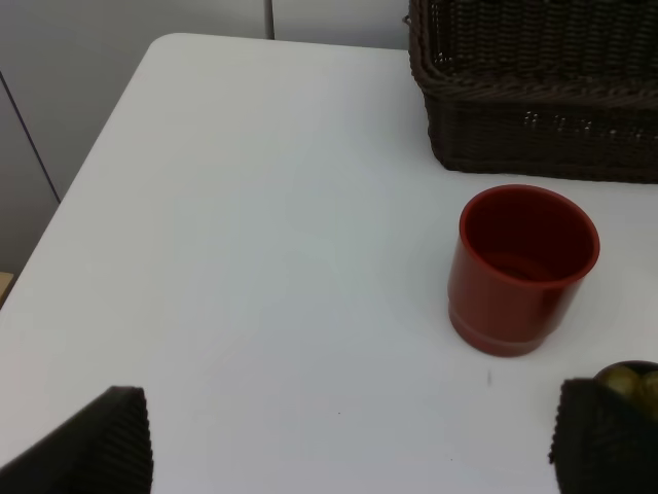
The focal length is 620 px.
Q: Give the true size of the cup along its longest axis.
A: The estimated length of the cup is 0.11 m.
Q: Does a 0.05 m opening suffice to grasp the cup across its width? Yes or no?
A: No
